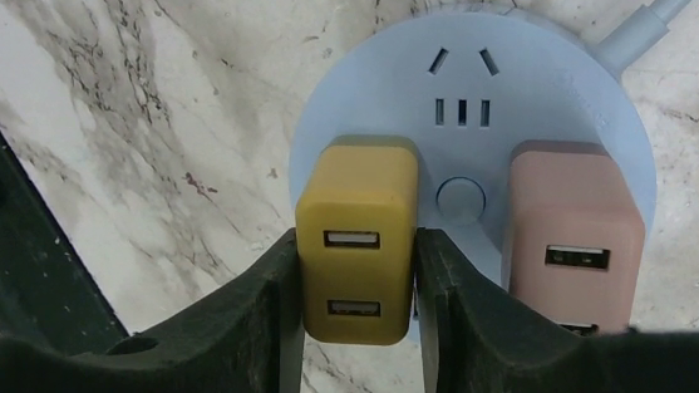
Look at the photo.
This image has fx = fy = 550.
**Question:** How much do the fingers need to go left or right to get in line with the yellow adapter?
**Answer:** I'd say 0.1 centimetres left.

